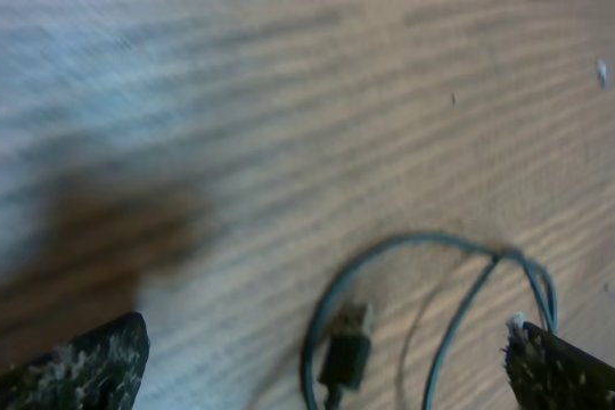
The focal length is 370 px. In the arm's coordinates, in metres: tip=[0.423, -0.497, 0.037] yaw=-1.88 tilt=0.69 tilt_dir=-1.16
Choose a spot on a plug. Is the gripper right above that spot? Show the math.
Plug: pixel (349, 344)
Where the gripper would land: (270, 300)
Offset right in the image ≈ 0.024 m
Offset up in the image ≈ -0.015 m
Image right, in the arm's axes = (cos(yaw), sin(yaw)) = (cos(-1.88), sin(-1.88)) = (-0.304, -0.953)
Image up, in the arm's axes = (-sin(yaw), cos(yaw)) = (0.953, -0.304)
Move = offset right × image right + offset up × image up = 0.024 × (-0.304, -0.953) + (-0.015) × (0.953, -0.304) = (-0.022, -0.018) m
Target = tip + move = (0.423, -0.497) + (-0.022, -0.018) = (0.401, -0.515) m
Length of the move = √((-0.022)² + (-0.018)²) = 0.028 m
Lined up (within 0.02 m)? 0.028 ≥ 0.02, so no
